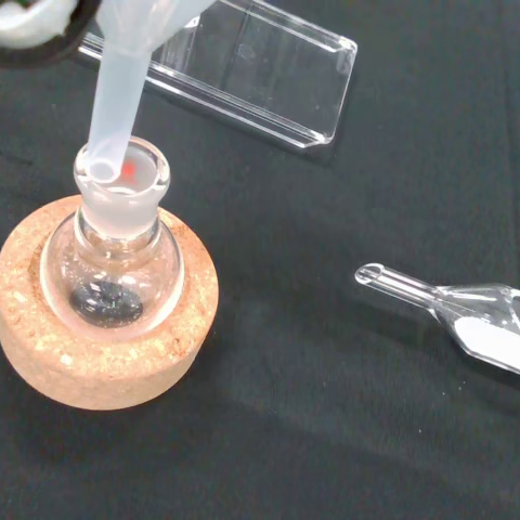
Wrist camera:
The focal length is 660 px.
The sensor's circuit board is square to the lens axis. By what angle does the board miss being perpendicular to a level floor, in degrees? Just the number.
51

